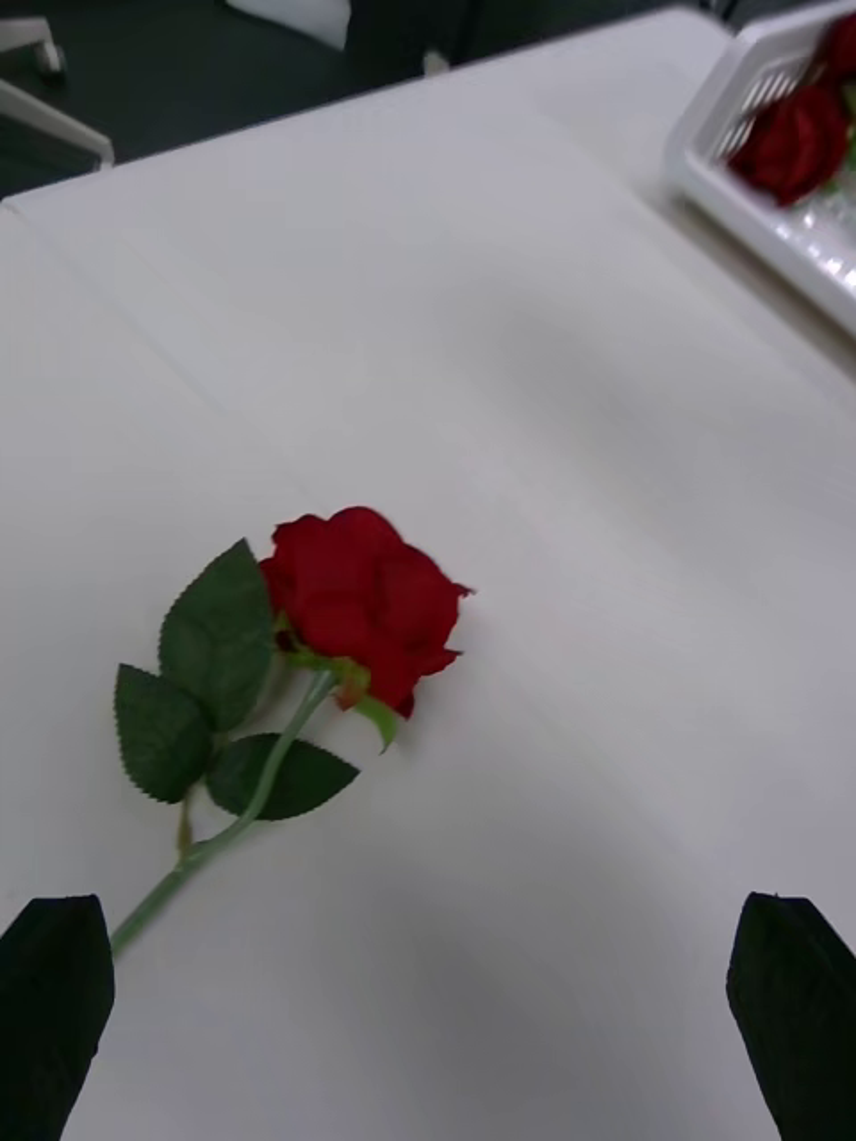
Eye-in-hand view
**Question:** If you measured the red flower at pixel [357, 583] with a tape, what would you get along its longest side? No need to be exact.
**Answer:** I'd say 87 mm.

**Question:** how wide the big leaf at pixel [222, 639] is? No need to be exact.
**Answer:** Around 47 mm, I'd say.

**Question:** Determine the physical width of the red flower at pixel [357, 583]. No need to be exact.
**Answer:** Somewhere near 55 mm.

